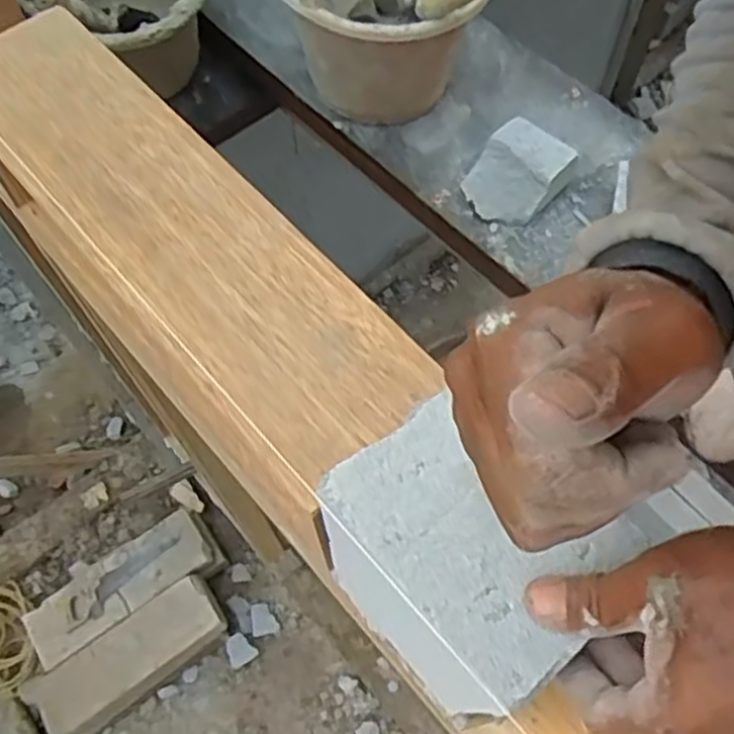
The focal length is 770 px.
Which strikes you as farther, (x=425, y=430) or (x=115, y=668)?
(x=115, y=668)

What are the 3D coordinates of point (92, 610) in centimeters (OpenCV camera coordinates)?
(-86.9, 76.7, 249.4)

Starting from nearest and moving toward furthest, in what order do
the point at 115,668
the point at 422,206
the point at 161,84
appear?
the point at 422,206 → the point at 161,84 → the point at 115,668

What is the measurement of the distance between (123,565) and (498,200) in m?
2.021

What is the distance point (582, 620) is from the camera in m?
0.317

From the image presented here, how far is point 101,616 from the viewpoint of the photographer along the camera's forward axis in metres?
2.485

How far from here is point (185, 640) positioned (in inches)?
95.23

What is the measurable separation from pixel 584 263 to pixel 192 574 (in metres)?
2.466

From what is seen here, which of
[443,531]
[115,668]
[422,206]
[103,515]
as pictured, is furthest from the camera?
[103,515]

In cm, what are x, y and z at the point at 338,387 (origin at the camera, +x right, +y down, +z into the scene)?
(-1.6, 1.1, 43.4)

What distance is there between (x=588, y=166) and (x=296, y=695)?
2134 mm

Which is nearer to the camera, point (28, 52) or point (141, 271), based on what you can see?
point (141, 271)

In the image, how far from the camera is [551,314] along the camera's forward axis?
21.4 cm

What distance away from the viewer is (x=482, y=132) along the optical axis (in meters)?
1.030

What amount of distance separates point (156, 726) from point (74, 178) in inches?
96.68

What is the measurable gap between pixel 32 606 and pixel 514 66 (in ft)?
7.868

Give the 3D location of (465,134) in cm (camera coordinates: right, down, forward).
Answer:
(13.4, -31.6, 102.5)

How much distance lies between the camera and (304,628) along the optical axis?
263.9 centimetres

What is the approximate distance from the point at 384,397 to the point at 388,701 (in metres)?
2.407

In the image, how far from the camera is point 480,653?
1.071 ft

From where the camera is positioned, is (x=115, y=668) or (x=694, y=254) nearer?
(x=694, y=254)

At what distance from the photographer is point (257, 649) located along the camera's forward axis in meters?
2.636

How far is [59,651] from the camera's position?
8.155ft
